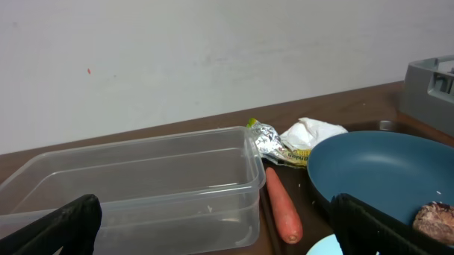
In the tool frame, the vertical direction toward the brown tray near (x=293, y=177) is down.
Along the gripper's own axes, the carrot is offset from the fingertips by 0.081 m to the right, 0.149 m down and 0.134 m forward.
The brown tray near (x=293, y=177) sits 0.307 m from the gripper's fingertips.
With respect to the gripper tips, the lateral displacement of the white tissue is 0.168 m to the right.
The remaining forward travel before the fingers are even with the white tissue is 0.312 m.
